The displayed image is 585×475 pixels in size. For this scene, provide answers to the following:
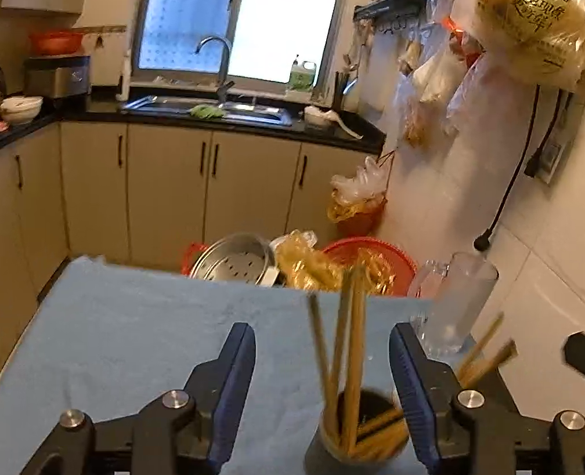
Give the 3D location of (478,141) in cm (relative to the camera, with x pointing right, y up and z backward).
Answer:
(37.4, 19.7, -63.5)

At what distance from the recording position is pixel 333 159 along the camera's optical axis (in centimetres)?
145.3

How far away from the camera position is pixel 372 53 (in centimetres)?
157.1

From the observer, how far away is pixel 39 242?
4.145ft

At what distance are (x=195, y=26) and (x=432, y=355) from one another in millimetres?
2006

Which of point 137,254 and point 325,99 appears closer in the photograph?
point 137,254

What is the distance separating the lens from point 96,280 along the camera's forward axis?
51.1 centimetres

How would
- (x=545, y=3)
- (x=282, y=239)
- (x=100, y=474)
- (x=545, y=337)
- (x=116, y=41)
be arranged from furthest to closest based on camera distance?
1. (x=116, y=41)
2. (x=282, y=239)
3. (x=545, y=337)
4. (x=545, y=3)
5. (x=100, y=474)

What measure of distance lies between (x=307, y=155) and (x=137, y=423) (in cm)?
142.1

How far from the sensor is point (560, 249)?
1.630ft

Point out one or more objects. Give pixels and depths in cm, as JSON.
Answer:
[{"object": "blue-covered bench", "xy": [117, 336], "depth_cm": 42.6}]

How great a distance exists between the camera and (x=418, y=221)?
1068 mm

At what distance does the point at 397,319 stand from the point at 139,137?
124.9 centimetres

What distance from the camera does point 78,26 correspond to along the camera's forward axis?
1.494 meters

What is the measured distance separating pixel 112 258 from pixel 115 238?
125 millimetres

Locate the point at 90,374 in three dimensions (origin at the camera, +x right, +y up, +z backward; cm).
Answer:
(-24.8, -16.4, -36.0)

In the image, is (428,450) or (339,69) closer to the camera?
(428,450)

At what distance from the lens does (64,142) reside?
1.308 meters
